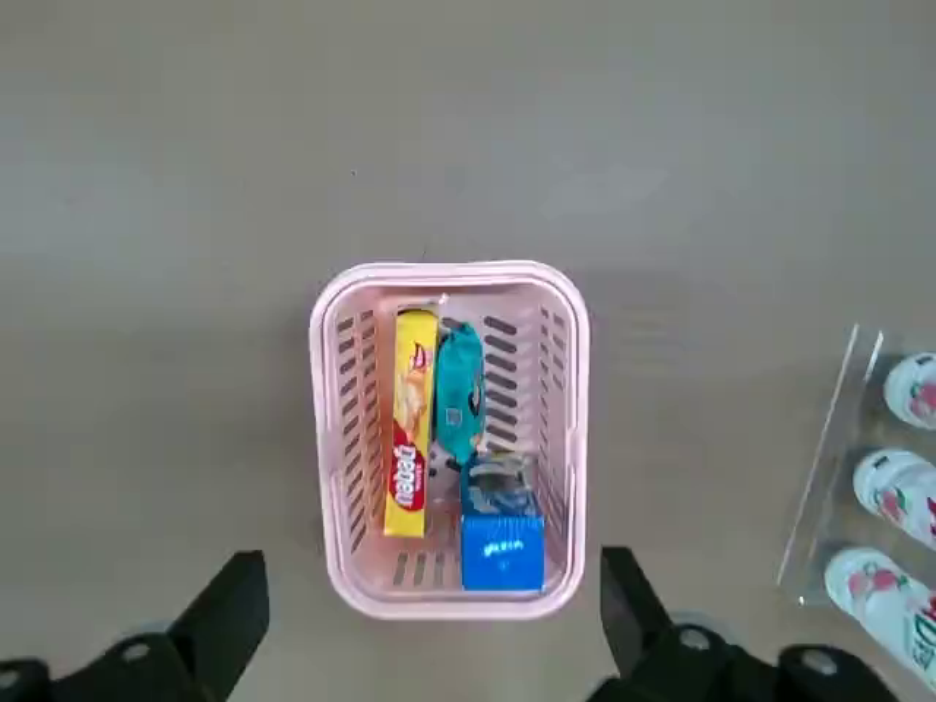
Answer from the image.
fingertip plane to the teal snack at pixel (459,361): 35.5 centimeters
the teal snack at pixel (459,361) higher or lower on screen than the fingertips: higher
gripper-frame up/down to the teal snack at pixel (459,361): up by 0.6 centimeters
